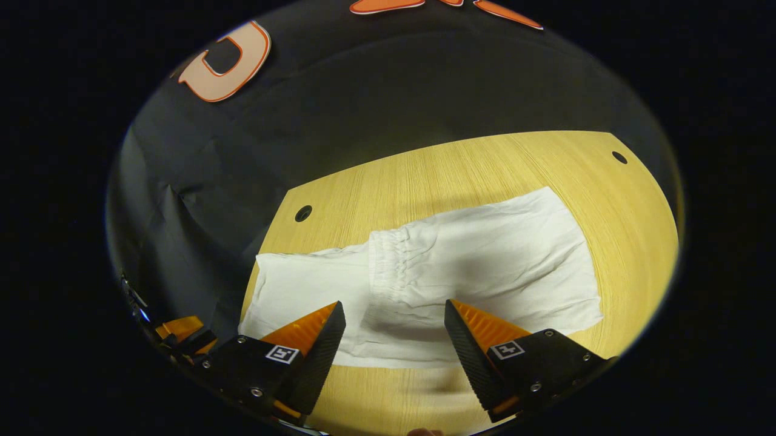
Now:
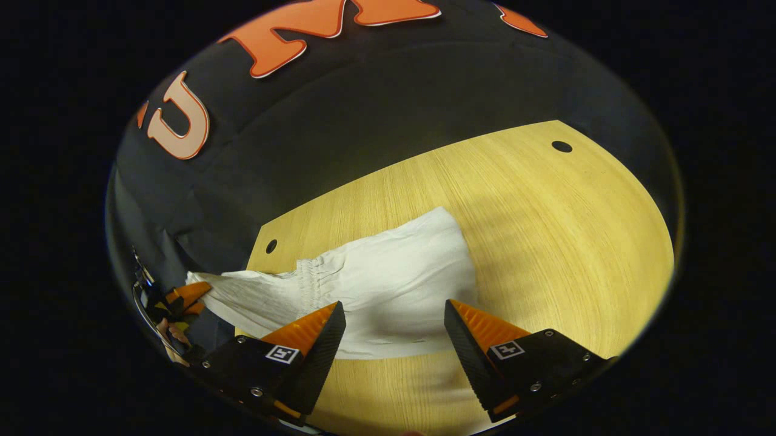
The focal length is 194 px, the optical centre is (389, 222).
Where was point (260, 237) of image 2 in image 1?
[286, 202]
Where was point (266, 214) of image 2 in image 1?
[299, 175]
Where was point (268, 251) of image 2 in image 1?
[298, 218]
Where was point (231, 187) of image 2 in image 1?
[265, 135]
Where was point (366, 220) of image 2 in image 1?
[449, 191]
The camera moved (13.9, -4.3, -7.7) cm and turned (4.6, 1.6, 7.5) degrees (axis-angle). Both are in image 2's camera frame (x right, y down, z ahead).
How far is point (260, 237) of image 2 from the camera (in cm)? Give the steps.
Same point in image 1: (286, 202)
Lens distortion: too large to triangulate
Estimated depth ≈ 59.9 cm
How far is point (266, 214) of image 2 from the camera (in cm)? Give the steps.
Same point in image 1: (299, 175)
Lens distortion: too large to triangulate
Estimated depth ≈ 53.2 cm
